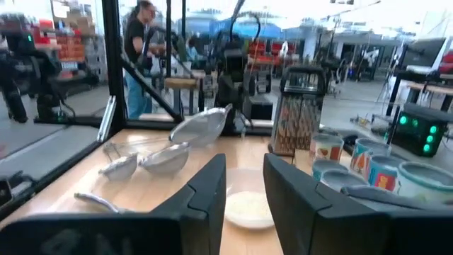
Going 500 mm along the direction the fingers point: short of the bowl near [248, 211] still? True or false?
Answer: False
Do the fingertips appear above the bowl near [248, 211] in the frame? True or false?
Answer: True
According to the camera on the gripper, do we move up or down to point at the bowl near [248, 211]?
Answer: Down
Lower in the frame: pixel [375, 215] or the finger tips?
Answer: Pixel [375, 215]
